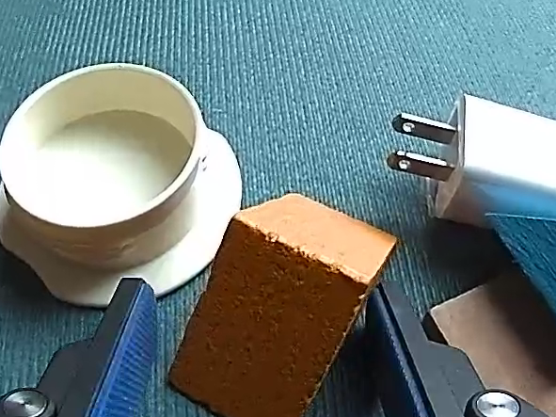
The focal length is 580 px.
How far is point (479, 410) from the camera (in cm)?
7.6
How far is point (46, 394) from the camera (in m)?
0.082
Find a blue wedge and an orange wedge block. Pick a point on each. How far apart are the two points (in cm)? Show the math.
Blue wedge: at (553, 273), depth ≈ 10.6 cm
Orange wedge block: at (282, 312), depth ≈ 10.7 cm
Gap in the image plane ≈ 5.6 cm
Depth gap = 10.7 − 10.6 = 0.1 cm
Straight-line distance = √(gap in the image plane² + depth gap²) = √(5.6² + 0.1²) = 5.6 cm
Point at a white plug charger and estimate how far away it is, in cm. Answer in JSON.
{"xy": [525, 160], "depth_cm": 12.9}
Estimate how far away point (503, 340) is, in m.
0.109
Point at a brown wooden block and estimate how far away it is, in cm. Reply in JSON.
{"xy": [525, 372], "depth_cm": 10.4}
